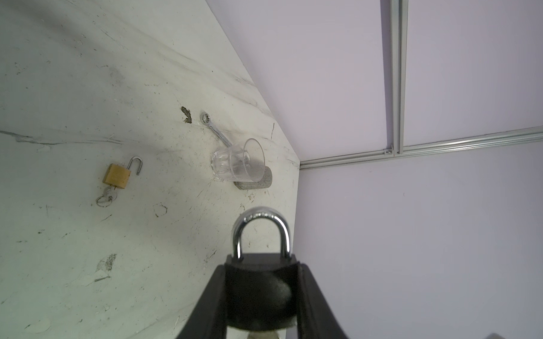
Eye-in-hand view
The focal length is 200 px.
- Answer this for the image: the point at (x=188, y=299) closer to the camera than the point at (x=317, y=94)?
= Yes.
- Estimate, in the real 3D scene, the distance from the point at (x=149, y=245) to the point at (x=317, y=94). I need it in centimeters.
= 59.2
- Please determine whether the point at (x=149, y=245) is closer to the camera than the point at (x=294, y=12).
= Yes.
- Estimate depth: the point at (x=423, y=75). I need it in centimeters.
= 54.7
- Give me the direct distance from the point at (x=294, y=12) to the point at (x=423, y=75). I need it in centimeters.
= 37.2
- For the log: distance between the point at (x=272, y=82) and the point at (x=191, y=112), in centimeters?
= 33.9
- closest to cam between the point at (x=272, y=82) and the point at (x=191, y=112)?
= point at (x=191, y=112)
